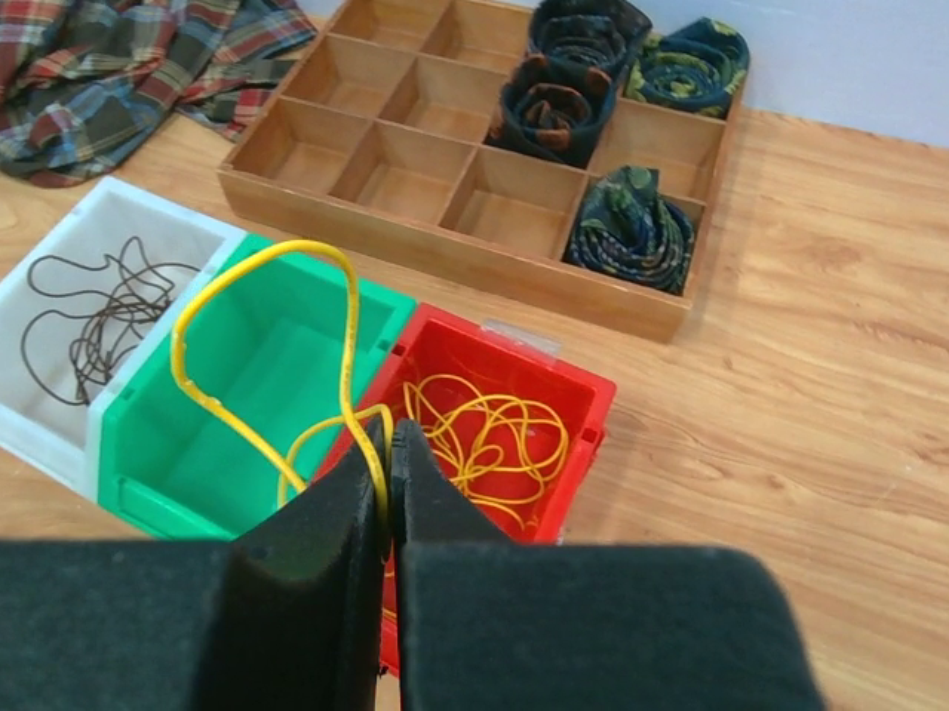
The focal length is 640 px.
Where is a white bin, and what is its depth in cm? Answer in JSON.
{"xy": [141, 214], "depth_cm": 42.6}
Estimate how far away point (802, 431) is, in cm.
40.2
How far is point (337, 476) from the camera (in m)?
0.105
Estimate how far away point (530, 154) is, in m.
0.462
